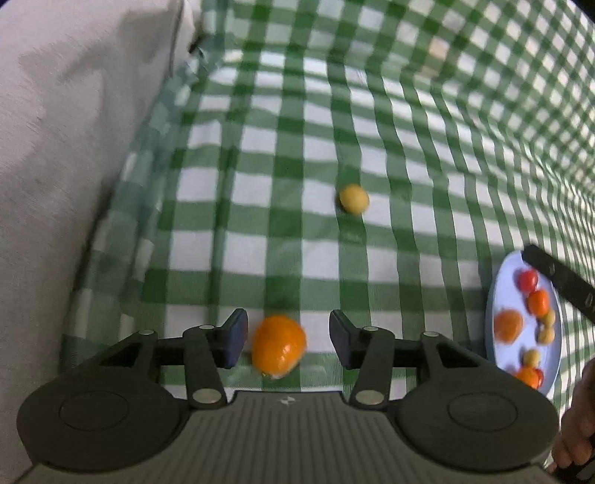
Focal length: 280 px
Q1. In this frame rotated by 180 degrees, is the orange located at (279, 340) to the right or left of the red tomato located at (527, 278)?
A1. right

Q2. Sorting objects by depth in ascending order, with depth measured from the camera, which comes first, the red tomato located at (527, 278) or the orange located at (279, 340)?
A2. the orange

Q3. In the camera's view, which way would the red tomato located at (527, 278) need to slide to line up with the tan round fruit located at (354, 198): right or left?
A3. left

